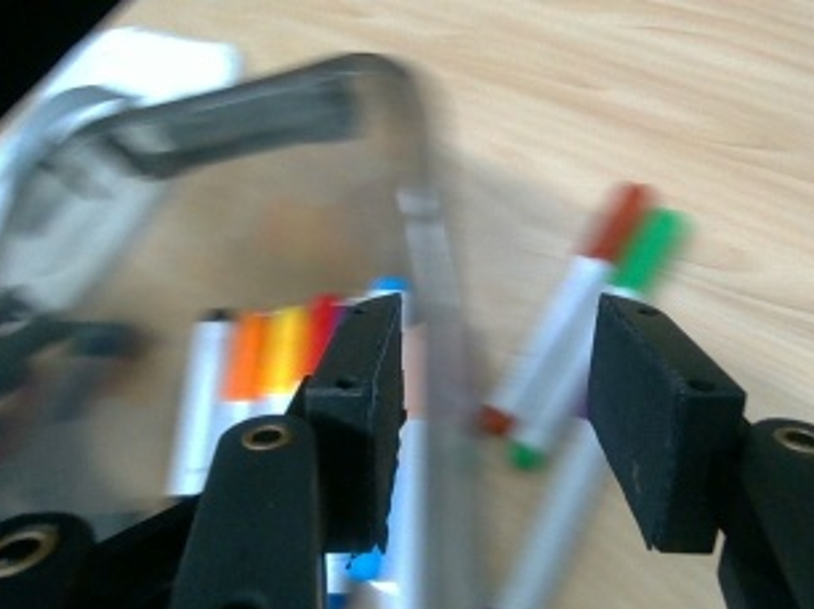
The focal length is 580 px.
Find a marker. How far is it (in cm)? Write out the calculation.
Pixel: (509, 405)
Endpoints: (497, 433), (646, 187)
Apparent size = sqrt((646 - 497)**2 + (433 - 187)**2) = 288 px
True size ~ 13.4 cm
Depth = focal length * true size / apparent size = 580 * 13.4 / 288 = 27.0 cm
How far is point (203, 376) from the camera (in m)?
0.27
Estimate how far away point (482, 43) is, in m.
0.36
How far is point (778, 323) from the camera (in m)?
0.24
